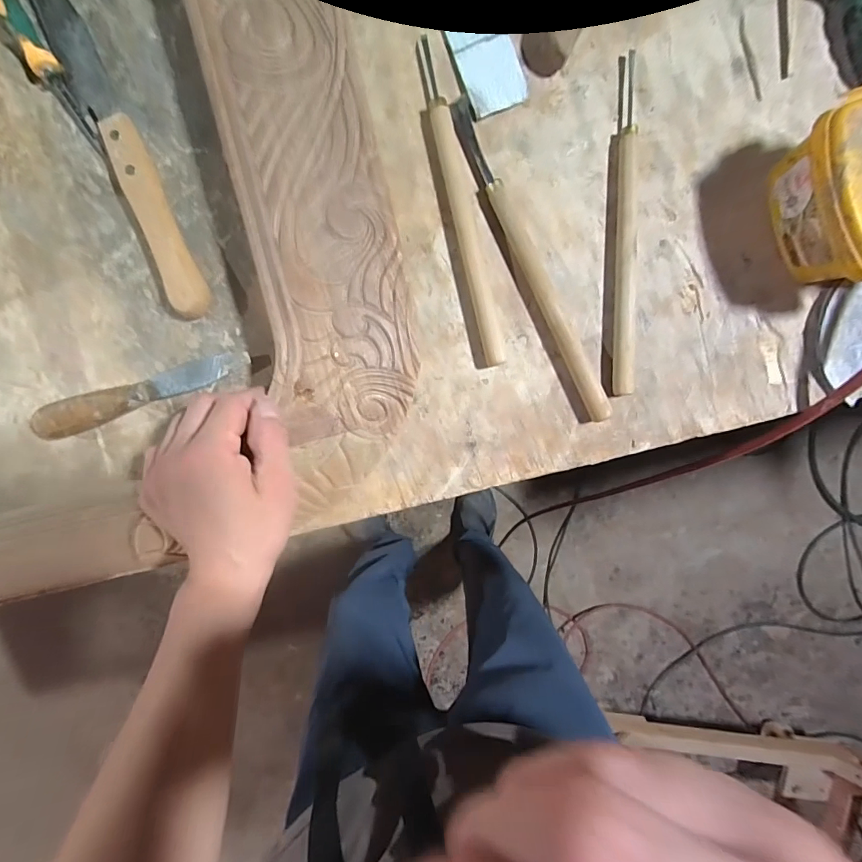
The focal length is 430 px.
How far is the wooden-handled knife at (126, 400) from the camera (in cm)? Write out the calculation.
Edges: (31, 429), (249, 357)
Real span across the view ≈ 17.5 cm
Apparent span = √((249 - 31)² + (429 - 357)²) = 230 px
Distance = focal length × real span / apparent span = 430 × 17.5 / 230 = 32.7 cm
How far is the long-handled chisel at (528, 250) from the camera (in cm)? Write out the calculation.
Edges: (452, 103), (603, 421)
Real span across the view ≈ 25.9 cm
Apparent span = √((603 - 452)² + (421 - 103)²) = 352 px
Distance = focal length × real span / apparent span = 430 × 25.9 / 352 = 31.6 cm
